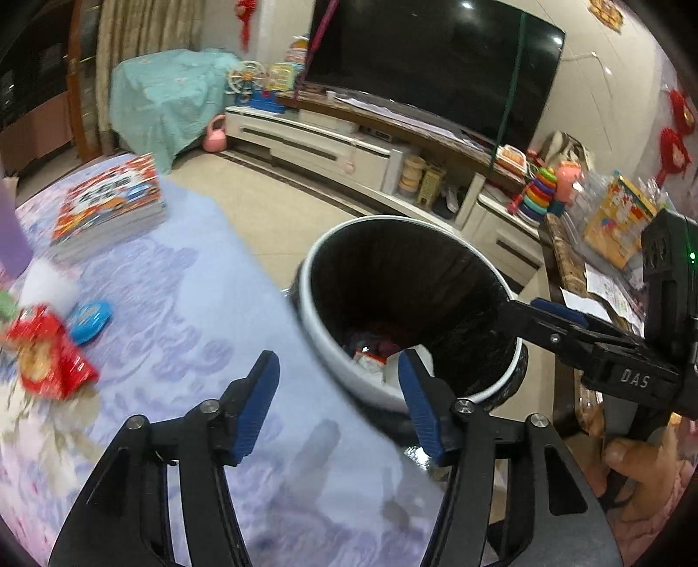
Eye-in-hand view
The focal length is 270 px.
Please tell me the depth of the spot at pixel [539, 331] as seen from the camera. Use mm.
Around 115 millimeters.
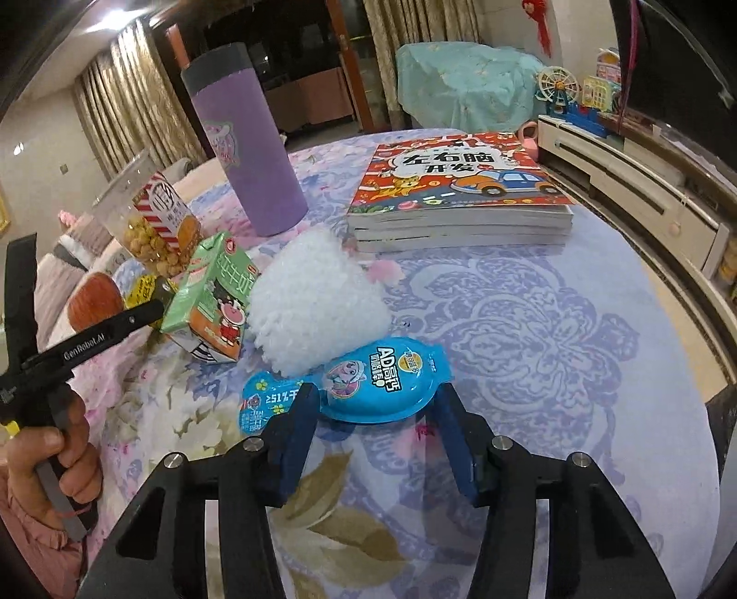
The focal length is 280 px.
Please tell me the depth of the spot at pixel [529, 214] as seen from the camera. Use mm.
Around 158 millimeters.
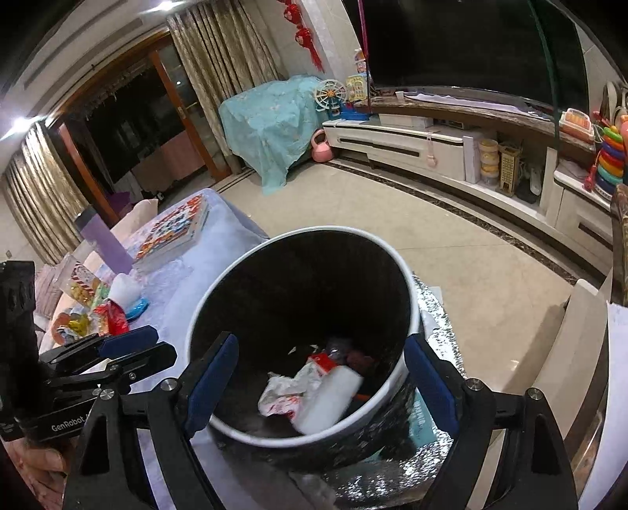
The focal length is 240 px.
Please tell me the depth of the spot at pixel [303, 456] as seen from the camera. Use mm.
Around 106 millimeters.
